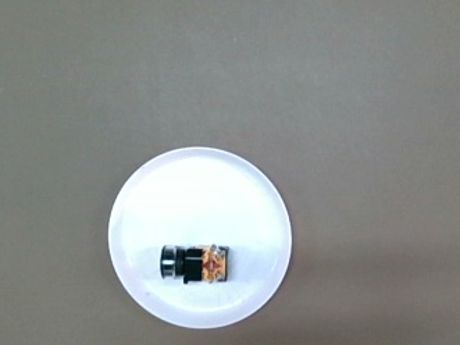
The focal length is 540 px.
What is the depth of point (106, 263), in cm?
56.0
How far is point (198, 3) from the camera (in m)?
0.52
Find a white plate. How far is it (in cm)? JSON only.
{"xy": [192, 196], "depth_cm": 54.3}
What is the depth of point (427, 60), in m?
0.53
